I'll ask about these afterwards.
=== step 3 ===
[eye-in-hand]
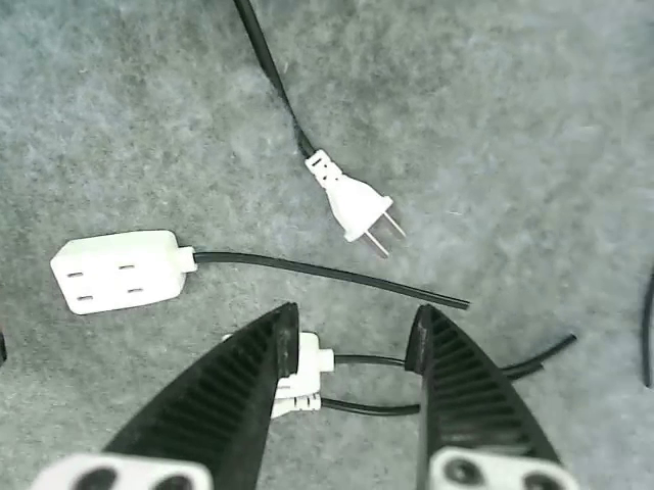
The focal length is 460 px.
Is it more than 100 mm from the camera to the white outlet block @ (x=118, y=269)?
Yes.

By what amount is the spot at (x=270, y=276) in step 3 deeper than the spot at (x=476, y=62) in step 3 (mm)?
43 mm.

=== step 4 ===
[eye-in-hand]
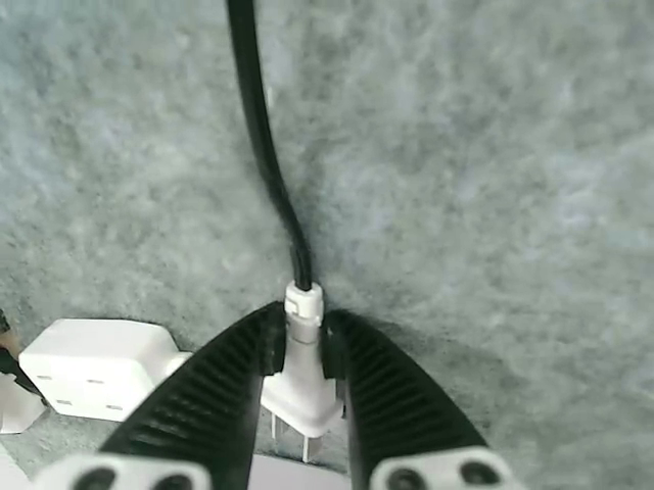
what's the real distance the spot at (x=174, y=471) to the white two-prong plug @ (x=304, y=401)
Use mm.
49 mm.

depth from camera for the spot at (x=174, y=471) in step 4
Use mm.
72 mm.

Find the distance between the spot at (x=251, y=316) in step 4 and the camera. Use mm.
110 mm.

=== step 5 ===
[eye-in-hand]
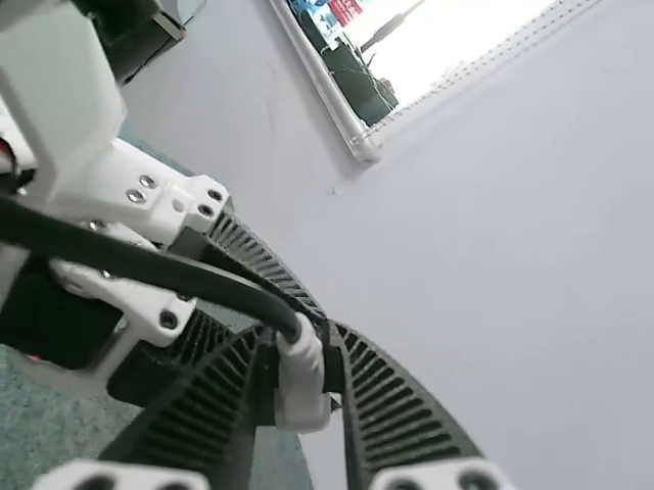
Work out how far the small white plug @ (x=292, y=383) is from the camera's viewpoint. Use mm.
114 mm.

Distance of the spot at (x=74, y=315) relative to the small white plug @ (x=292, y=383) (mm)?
68 mm.

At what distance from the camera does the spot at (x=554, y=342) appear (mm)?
478 mm.

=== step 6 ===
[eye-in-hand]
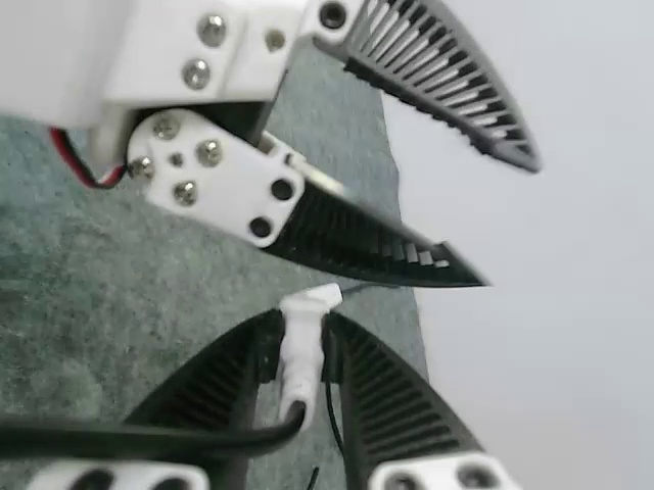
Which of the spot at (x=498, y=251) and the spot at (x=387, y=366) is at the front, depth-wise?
The spot at (x=387, y=366).

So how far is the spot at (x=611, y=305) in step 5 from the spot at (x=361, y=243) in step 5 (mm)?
305 mm.

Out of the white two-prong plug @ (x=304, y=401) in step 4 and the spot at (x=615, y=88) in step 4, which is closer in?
The spot at (x=615, y=88) in step 4.

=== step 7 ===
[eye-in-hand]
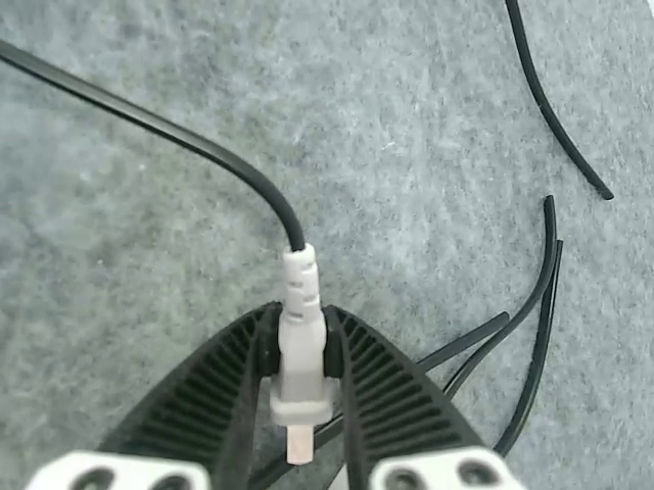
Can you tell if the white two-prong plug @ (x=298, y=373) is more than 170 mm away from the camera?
No.

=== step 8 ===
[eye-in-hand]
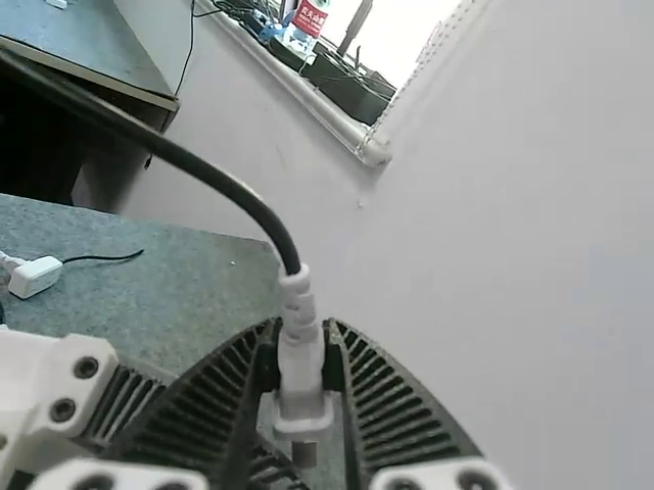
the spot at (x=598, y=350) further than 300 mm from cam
Yes.

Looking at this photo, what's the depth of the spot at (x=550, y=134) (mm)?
511 mm.

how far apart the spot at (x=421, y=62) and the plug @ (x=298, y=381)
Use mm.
604 mm.

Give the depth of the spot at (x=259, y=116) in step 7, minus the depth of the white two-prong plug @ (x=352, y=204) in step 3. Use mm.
-46 mm.

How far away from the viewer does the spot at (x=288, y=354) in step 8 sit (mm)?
114 mm.

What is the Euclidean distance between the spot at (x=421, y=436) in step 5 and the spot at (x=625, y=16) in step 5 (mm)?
664 mm.

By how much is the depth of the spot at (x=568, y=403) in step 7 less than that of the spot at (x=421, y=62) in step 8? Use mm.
424 mm.

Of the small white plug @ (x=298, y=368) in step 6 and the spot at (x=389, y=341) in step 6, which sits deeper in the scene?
The spot at (x=389, y=341) in step 6.

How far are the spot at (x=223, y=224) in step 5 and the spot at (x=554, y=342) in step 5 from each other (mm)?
420 mm.

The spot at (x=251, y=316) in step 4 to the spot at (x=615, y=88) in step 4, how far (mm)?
84 mm.

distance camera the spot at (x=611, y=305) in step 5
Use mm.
464 mm.

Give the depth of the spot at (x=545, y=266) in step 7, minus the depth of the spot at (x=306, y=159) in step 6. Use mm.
-262 mm.

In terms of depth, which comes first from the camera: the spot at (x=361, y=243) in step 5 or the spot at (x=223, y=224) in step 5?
The spot at (x=223, y=224) in step 5.

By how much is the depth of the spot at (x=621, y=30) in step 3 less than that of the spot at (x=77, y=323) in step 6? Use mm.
106 mm.

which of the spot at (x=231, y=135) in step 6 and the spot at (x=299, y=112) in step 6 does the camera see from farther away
The spot at (x=299, y=112) in step 6.

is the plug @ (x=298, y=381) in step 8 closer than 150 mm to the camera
Yes.

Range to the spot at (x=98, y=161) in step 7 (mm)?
113 mm.

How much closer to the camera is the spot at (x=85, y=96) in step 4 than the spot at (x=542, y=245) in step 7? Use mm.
110 mm.

